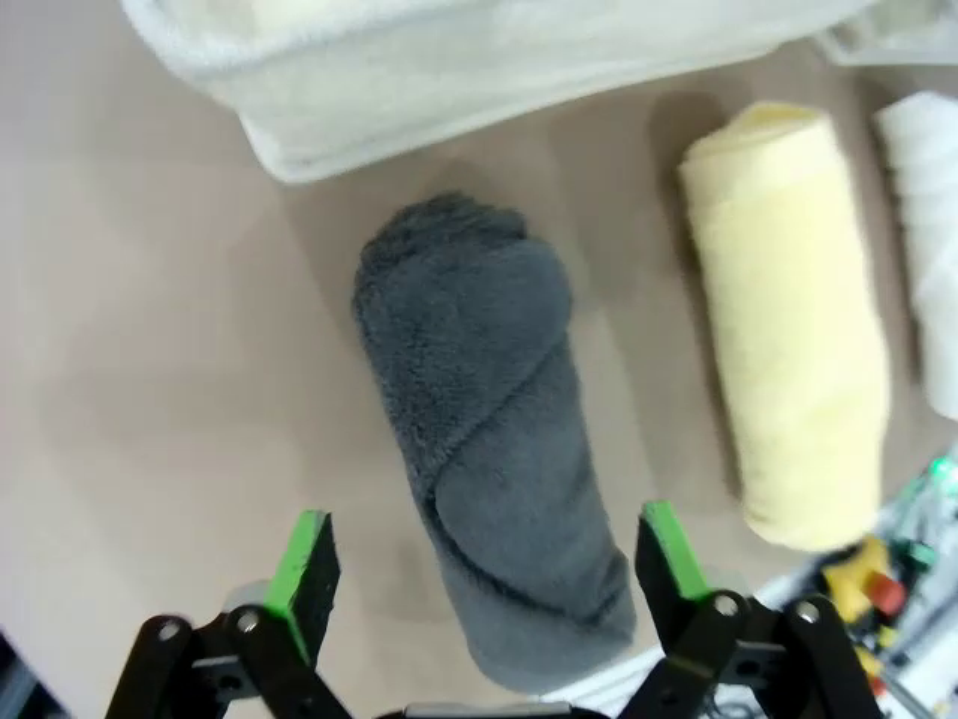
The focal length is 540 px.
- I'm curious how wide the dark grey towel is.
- about 6.7 centimeters
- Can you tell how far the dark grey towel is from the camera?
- about 17.6 centimeters
